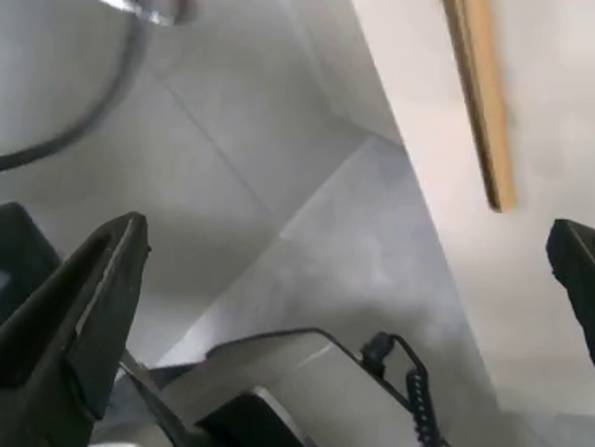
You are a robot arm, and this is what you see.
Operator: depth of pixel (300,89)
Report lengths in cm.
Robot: 90.2 cm
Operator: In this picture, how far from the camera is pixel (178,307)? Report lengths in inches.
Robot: 38.3 in
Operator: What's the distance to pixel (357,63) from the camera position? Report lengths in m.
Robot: 0.781 m
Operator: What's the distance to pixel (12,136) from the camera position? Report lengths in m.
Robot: 0.691 m
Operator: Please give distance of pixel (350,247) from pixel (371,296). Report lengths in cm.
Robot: 11.3 cm
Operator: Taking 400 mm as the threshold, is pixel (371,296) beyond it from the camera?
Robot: Yes
